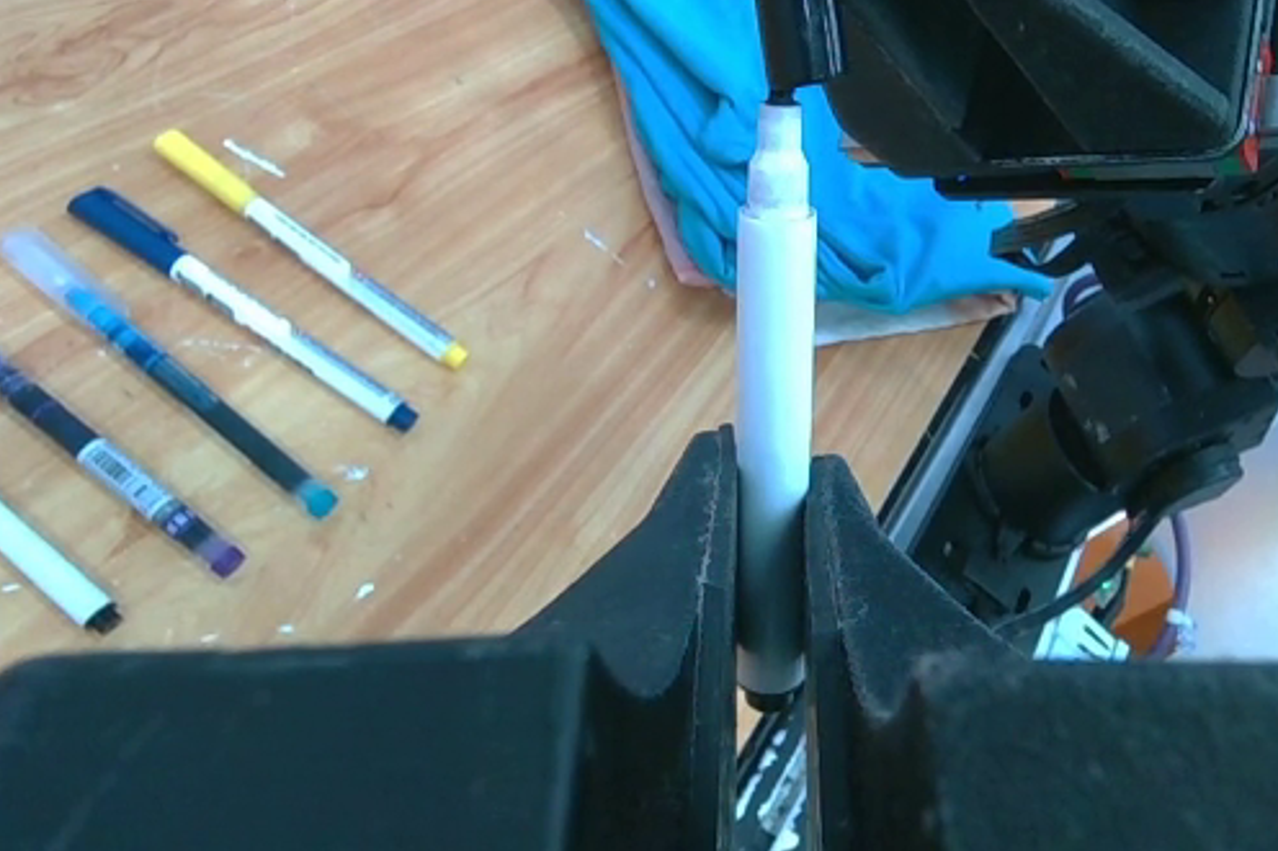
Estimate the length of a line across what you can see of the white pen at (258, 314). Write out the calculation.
True size ≈ 13.9 cm
Edge pixels: (81, 195), (415, 419)
Size in pixels = √((415 - 81)² + (419 - 195)²) = 402 px
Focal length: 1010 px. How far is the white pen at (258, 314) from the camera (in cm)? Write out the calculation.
Distance from the camera = focal length × true size / size in pixels = 1010 × 13.9 / 402 = 34.9 cm
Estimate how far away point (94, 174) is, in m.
0.367
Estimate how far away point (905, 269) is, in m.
0.496
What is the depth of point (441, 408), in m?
0.381
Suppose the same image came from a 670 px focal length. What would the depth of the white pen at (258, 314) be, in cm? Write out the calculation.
Distance from the camera = focal length × true size / size in pixels = 670 × 13.9 / 402 = 23.2 cm
